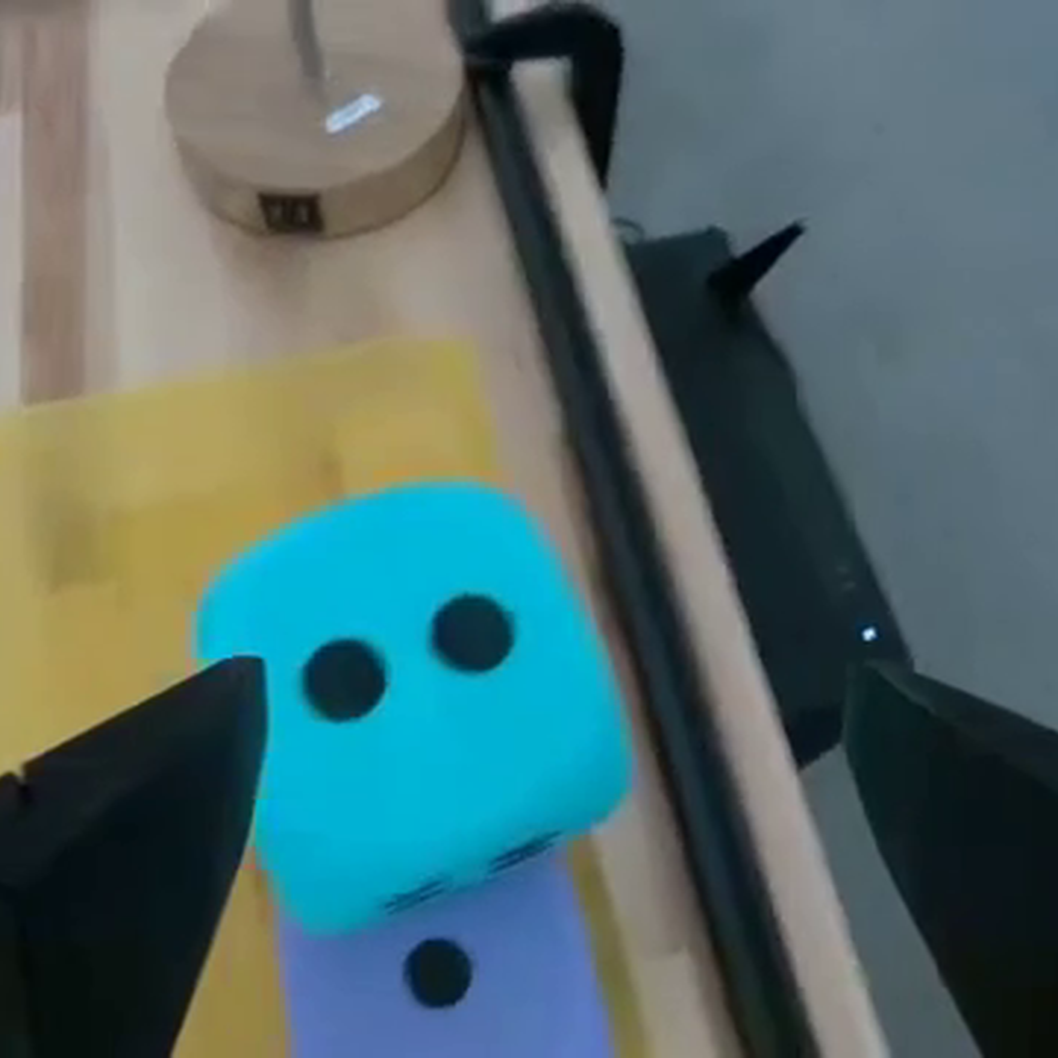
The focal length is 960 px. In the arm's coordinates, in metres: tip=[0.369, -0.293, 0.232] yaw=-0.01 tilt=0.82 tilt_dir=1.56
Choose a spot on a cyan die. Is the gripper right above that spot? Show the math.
Cyan die: pixel (451, 745)
Going straight down, the gripper lands at: (525, 822)
Gap right in the picture: about -0.015 m
Gap up in the picture: about 0.014 m
Picture right, in the arm's axes = (cos(yaw), sin(yaw)) = (cos(-0.01), sin(-0.01)) = (1.000, -0.010)
Picture up, in the arm's axes = (-sin(yaw), cos(yaw)) = (0.010, 1.000)
Move = gap right * picture right + gap up * picture up = -0.015 * (1.000, -0.010) + 0.014 * (0.010, 1.000) = (-0.015, 0.014) m
Target = tip + move = (0.369, -0.293) + (-0.015, 0.014) = (0.354, -0.279) m
Length of the move = sqrt((-0.015)^2 + 0.014^2) = 0.021 m
Lined up (within 0.02 m)? 0.021 >= 0.02, so no
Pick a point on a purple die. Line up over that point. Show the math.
Purple die: pixel (462, 980)
Going straight down, the gripper lands at: (525, 822)
Gap right in the picture: about -0.013 m
Gap up in the picture: about -0.026 m
Picture right, in the arm's axes = (cos(yaw), sin(yaw)) = (cos(-0.01), sin(-0.01)) = (1.000, -0.010)
Picture up, in the arm's axes = (-sin(yaw), cos(yaw)) = (0.010, 1.000)
Move = gap right * picture right + gap up * picture up = -0.013 * (1.000, -0.010) + (-0.026) * (0.010, 1.000) = (-0.013, -0.026) m
Target = tip + move = (0.369, -0.293) + (-0.013, -0.026) = (0.356, -0.319) m
Length of the move = sqrt((-0.013)^2 + (-0.026)^2) = 0.029 m
Lined up before moving (within 0.02 m)? 0.029 >= 0.02, so no
